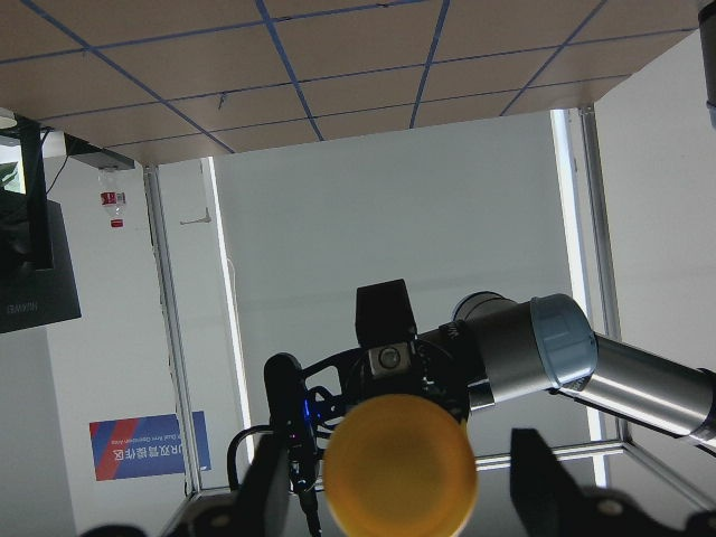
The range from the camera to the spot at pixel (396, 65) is 91 cm.
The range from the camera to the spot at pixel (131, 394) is 251 cm.
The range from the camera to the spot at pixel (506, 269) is 245 cm.
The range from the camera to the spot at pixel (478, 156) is 244 cm.
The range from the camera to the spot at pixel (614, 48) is 98 cm.
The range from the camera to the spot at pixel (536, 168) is 242 cm.
